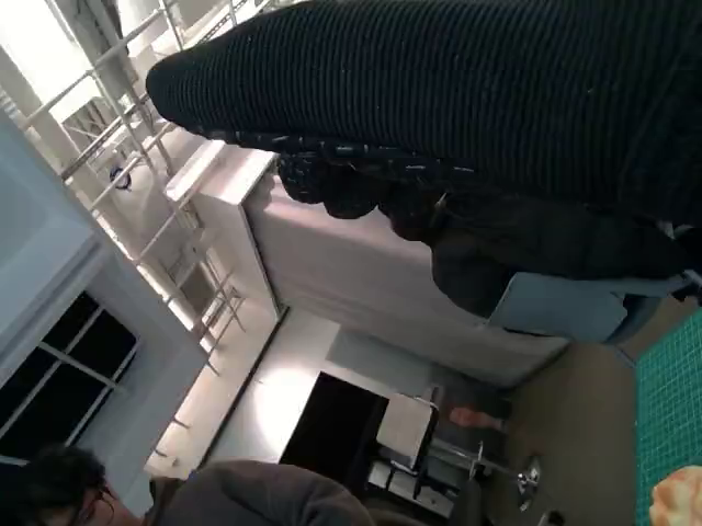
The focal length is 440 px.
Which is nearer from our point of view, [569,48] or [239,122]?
[569,48]

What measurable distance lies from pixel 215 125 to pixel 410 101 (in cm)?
3.5

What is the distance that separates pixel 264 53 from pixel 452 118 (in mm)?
30

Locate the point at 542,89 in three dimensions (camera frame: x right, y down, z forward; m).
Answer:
(0.023, -0.020, 0.052)

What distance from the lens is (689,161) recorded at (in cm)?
4.8

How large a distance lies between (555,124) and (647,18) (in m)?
0.013

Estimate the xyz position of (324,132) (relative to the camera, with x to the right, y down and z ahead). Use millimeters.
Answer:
(-4, -19, 66)

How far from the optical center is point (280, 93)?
0.215ft

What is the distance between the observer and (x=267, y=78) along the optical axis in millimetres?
66

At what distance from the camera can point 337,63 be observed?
0.060 metres

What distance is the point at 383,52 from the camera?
0.057m

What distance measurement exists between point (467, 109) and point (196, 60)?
46 mm

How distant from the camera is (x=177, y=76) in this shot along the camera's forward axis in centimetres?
7.5

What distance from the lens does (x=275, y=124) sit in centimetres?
6.9

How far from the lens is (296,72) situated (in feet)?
0.207
